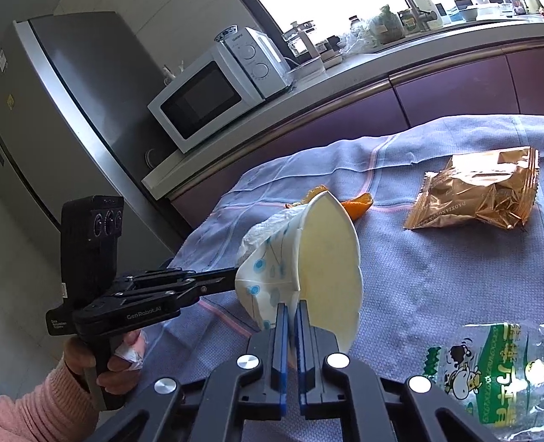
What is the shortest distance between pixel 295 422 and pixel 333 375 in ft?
0.258

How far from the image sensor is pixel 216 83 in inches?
29.69

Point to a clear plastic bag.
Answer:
(509,382)

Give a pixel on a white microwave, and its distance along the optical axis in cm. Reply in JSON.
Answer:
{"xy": [209, 95], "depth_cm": 78.6}

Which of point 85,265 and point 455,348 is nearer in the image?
point 455,348

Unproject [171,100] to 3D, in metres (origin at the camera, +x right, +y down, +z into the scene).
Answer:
(-0.358, -0.431, 0.819)

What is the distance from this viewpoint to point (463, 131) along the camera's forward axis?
0.698 ft

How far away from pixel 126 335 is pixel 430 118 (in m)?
0.693

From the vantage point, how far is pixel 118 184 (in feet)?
2.355

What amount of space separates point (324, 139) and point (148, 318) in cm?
56.3

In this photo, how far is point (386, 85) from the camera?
501 mm

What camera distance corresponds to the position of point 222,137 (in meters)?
0.674

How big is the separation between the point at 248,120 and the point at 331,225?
555 mm

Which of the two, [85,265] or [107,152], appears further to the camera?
[107,152]

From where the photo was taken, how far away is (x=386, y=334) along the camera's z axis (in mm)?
131

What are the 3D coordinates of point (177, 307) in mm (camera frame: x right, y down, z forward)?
(-70, 62, 178)

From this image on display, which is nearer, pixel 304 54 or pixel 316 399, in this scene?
pixel 316 399

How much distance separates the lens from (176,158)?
944 millimetres

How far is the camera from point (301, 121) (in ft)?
1.957
